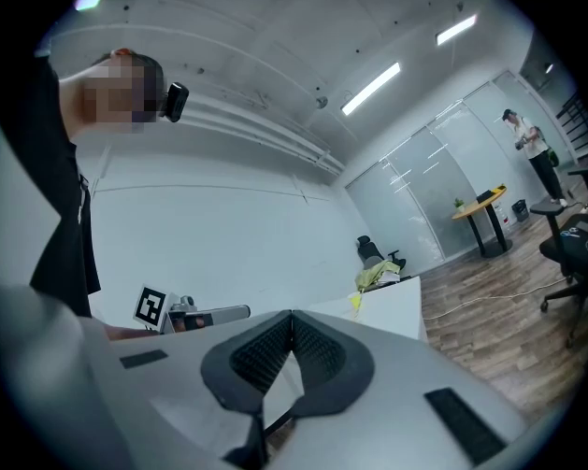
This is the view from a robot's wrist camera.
<question>Looking at this photo, what's the depth of the point at x=364, y=254 in m? Answer in a sentence.</question>
<answer>Measured from the camera, the point at x=364, y=254 is 2.35 metres away.</answer>
<question>what is distance of the point at x=415, y=221 to the camera
In m, please. Answer in a sentence.</question>
<answer>The estimated depth of the point at x=415, y=221 from the camera is 1.99 metres.</answer>
<question>The point at x=287, y=306 from the point at x=285, y=165, distance in m? Answer in a sentence.</question>
<answer>The segment joining the point at x=287, y=306 and the point at x=285, y=165 has a length of 2.10 metres.</answer>
<question>Give me the depth of the point at x=287, y=306. In m, please. Answer in a sentence.</question>
<answer>The distance from the camera to the point at x=287, y=306 is 1.12 metres.</answer>
<question>What's the camera depth reading for the point at x=291, y=252 in m? Answer in a sentence.</question>
<answer>The distance from the camera to the point at x=291, y=252 is 1.44 metres.</answer>
<question>What's the 3D distance the point at x=291, y=252 to the point at x=293, y=125 in m? Answer in a sentence.</question>
<answer>The distance separating the point at x=291, y=252 and the point at x=293, y=125 is roughly 2.03 metres.</answer>
<question>Is the distance from the camera to the point at x=265, y=281 greater than the distance to the point at x=285, y=165? (Y/N)</question>
<answer>N</answer>
